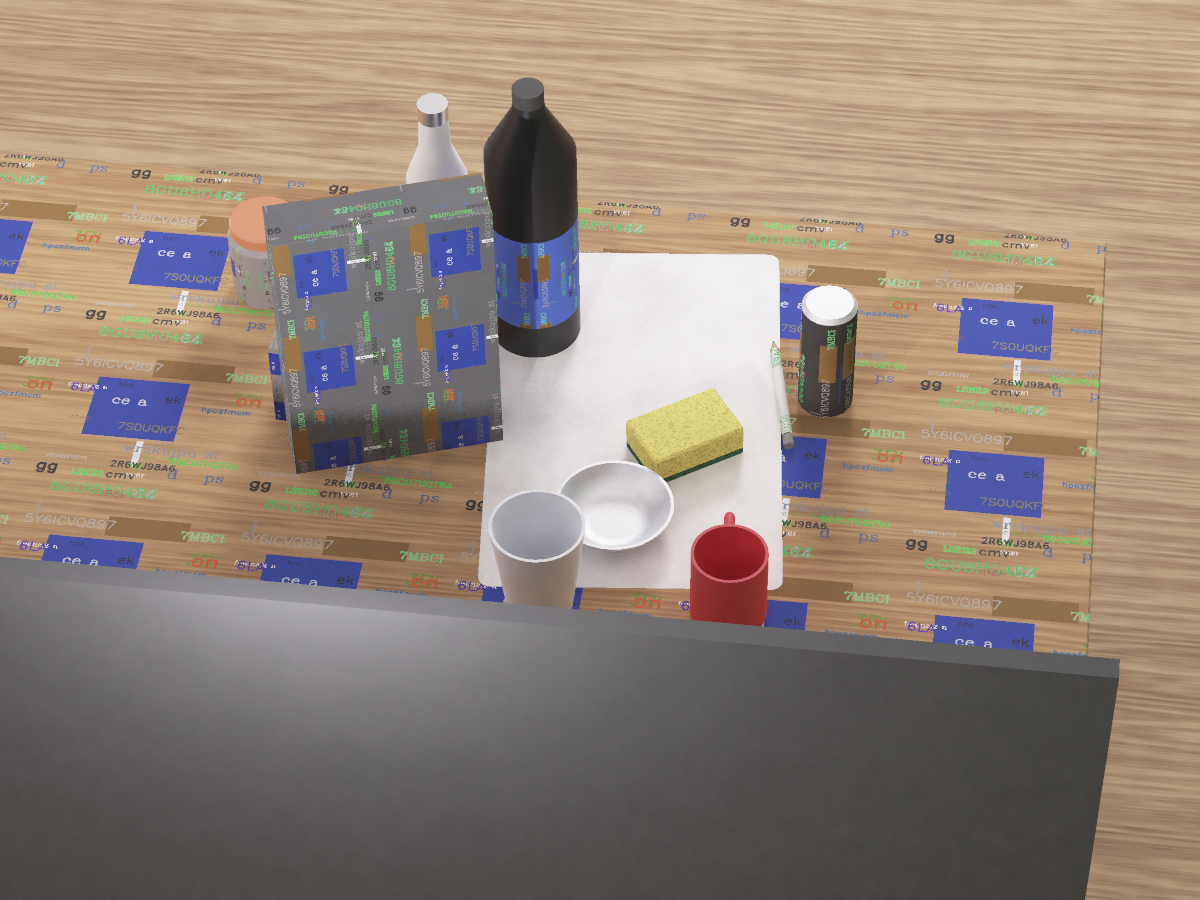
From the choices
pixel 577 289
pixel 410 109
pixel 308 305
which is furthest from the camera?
pixel 410 109

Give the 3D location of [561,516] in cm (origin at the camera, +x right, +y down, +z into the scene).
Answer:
(-3.5, 6.0, 316.5)

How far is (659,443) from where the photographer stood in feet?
10.794

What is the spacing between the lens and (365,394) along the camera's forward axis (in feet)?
10.684

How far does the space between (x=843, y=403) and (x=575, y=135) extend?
4.436 feet

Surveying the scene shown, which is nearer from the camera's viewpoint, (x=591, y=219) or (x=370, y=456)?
(x=370, y=456)

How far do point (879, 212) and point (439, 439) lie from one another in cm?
132.8

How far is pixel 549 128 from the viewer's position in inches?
127.54

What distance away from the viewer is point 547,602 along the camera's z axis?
3.153 meters

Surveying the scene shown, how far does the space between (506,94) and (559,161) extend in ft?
4.731

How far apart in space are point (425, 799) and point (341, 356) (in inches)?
17.03

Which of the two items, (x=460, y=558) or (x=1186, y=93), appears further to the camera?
(x=1186, y=93)

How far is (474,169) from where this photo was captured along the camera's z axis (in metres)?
4.575

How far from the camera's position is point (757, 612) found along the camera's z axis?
315.9 cm

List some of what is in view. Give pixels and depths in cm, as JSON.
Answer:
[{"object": "mug", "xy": [729, 575], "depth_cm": 320.8}, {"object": "pen", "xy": [781, 397], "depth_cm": 336.3}]

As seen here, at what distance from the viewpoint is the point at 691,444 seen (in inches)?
129.47

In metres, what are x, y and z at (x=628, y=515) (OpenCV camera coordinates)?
(0.027, 0.061, 3.270)

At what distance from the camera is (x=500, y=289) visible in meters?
3.368
